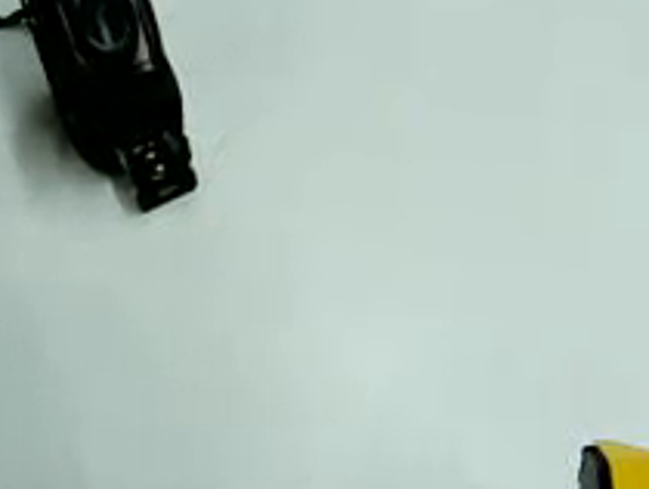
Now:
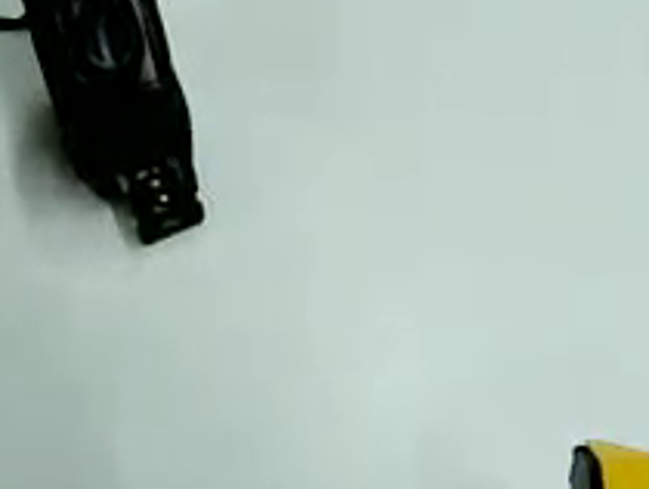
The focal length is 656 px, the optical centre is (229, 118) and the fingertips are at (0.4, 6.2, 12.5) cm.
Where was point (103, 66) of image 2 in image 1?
[102, 48]
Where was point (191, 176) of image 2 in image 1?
[184, 146]
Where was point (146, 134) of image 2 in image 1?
[142, 111]
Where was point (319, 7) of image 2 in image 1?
out of view
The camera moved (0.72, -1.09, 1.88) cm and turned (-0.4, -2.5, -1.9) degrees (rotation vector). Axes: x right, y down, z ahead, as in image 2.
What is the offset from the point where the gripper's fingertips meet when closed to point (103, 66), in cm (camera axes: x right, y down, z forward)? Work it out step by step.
In image 1: (102, 48)
Lens distortion: small
Without the rotation = (102, 48) rotated by (0.4, 2.5, 1.9) degrees = (134, 40)
Shift in x = 134 - 103 = 31 px
Pixels from centre = 134 - 229 = -95 px
Depth = (focal length * move right - pixels from centre * move ahead) / shift = (656 * 0.72 - (-95) * 1.88) / 31 = (472.32 - (-178.6)) / 31 = 650.92 / 31 = 21.0 cm
Right of the camera = (x - centre x) * depth / focal length = (103 - 229) * 21.0 / 656 = -4.0 cm
Down from the camera = (y - centre y) * depth / focal length = (66 - 118) * 21.0 / 656 = -1.7 cm
Offset = (right, down, depth) - fingertips = (-4.0, -1.7, 21.0) - (0.4, 6.2, 12.5) = (-4.4, -7.9, 8.5) cm
If I closed now, would that point be between the fingertips? no
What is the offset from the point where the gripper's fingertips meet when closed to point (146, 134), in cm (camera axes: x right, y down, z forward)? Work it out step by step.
In image 1: (142, 111)
Lens distortion: small
Without the rotation = (142, 111) rotated by (0.4, 2.5, 1.9) degrees = (171, 104)
Shift in y = 104 - 134 = -30 px
Pixels from centre = 104 - 118 = -14 px
Depth = (focal length * move down - pixels from centre * move ahead) / shift = (656 * (-1.09) - (-14) * 1.88) / (-30) = (-715.04 - (-26.32)) / (-30) = -688.72 / (-30) = 23.0 cm
Right of the camera = (x - centre x) * depth / focal length = (146 - 229) * 23.0 / 656 = -2.9 cm
Down from the camera = (y - centre y) * depth / focal length = (134 - 118) * 23.0 / 656 = 0.6 cm
Offset = (right, down, depth) - fingertips = (-2.9, 0.6, 23.0) - (0.4, 6.2, 12.5) = (-3.3, -5.6, 10.5) cm
If I closed now, would that point be between the fingertips? no
